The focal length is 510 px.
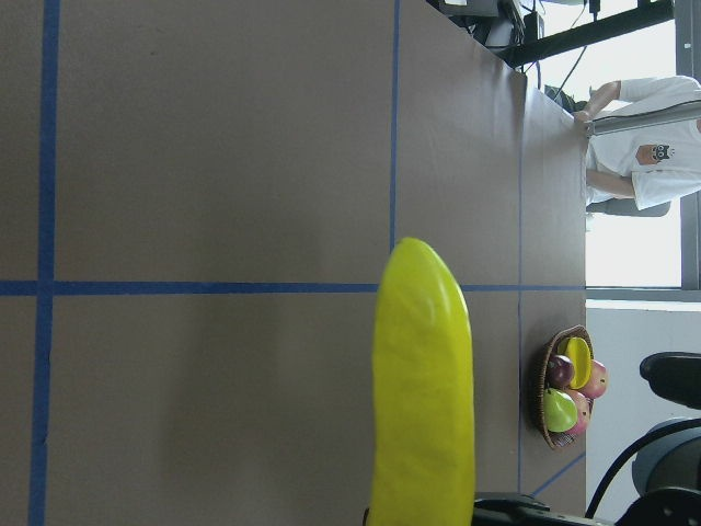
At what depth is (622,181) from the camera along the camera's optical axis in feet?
6.502

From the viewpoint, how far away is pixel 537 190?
3.284 feet

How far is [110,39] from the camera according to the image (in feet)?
1.235

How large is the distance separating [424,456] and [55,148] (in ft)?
1.074

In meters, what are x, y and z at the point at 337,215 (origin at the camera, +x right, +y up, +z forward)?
(-0.014, 0.055, 0.565)

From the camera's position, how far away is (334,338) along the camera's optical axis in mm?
560

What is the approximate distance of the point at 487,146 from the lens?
84.4 centimetres

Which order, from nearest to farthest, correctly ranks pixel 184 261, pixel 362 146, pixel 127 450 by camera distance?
pixel 127 450
pixel 184 261
pixel 362 146

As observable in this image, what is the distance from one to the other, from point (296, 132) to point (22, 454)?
14.07 inches

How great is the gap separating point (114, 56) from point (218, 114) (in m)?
0.094

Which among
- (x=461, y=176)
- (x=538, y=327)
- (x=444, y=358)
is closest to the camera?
(x=444, y=358)

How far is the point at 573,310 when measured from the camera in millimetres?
1156

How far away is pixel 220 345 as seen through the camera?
1.471 feet

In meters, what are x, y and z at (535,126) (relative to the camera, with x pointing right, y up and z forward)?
(0.362, 0.272, 0.998)

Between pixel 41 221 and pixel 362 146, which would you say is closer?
pixel 41 221

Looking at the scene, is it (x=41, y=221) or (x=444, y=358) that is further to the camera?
(x=41, y=221)

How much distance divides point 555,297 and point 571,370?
179 mm

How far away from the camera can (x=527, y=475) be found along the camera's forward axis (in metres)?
0.962

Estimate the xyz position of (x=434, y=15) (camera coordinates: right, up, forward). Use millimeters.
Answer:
(118, 353, 719)

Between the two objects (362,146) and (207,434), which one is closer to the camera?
(207,434)

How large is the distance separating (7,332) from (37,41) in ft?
0.640

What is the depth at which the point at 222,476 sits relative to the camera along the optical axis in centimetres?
44.9

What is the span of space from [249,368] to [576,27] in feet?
3.086
